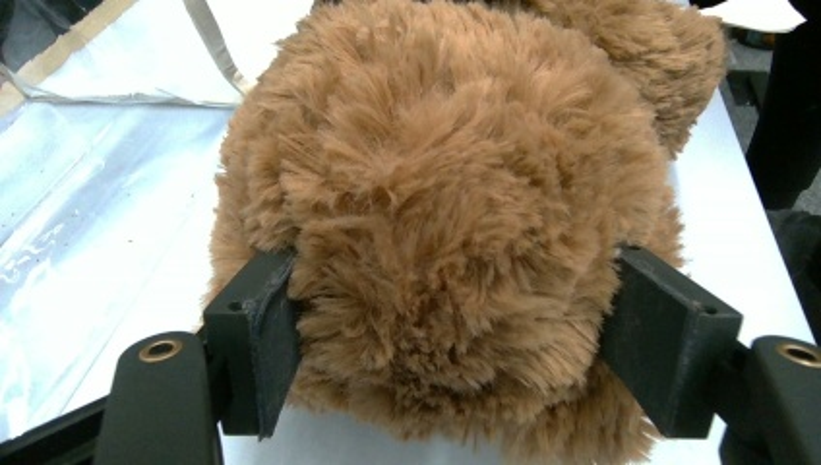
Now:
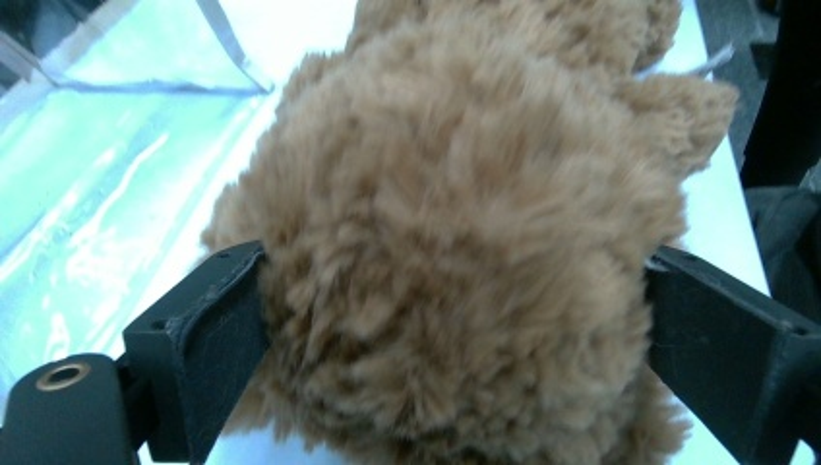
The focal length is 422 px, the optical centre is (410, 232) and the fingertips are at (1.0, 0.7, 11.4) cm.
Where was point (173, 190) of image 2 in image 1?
[154, 212]
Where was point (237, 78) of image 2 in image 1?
[226, 92]
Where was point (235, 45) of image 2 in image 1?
[226, 58]
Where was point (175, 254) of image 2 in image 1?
[156, 283]
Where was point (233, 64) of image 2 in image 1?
[223, 77]
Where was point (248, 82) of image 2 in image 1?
[239, 97]
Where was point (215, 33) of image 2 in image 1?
[206, 46]
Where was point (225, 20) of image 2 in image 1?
[217, 32]
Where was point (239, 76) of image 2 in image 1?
[229, 90]
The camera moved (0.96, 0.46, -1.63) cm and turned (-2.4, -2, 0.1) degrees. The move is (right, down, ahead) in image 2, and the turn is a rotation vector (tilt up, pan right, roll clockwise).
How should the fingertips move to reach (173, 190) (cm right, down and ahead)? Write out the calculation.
Same point in image 1: (154, 212)
Lens distortion: small
Without the rotation = (154, 212) rotated by (2.4, 2, -0.1) degrees = (173, 195)
Shift in y = 195 - 190 = 5 px, too small to triangulate
Depth ≈ 26.7 cm
Right of the camera ≈ -15.2 cm
Down from the camera ≈ -2.7 cm
Offset = (right, down, depth) - fingertips = (-15.2, -2.7, 26.7) - (1.0, 0.7, 11.4) = (-16.2, -3.4, 15.3) cm
Between the fingers? no
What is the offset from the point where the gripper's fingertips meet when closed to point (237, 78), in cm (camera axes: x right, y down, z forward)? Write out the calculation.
Same point in image 1: (226, 92)
Lens distortion: small
Without the rotation = (226, 92) rotated by (2.4, 2, -0.1) degrees = (240, 75)
Shift in x = 240 - 237 = 3 px, too small to triangulate
Depth ≈ 30.7 cm
Right of the camera = (x - centre x) × depth / focal length = (237 - 410) × 30.7 / 422 = -12.6 cm
Down from the camera = (y - centre y) × depth / focal length = (78 - 232) × 30.7 / 422 = -11.2 cm
Offset = (right, down, depth) - fingertips = (-12.6, -11.2, 30.7) - (1.0, 0.7, 11.4) = (-13.6, -11.9, 19.3) cm
Between the fingers? no
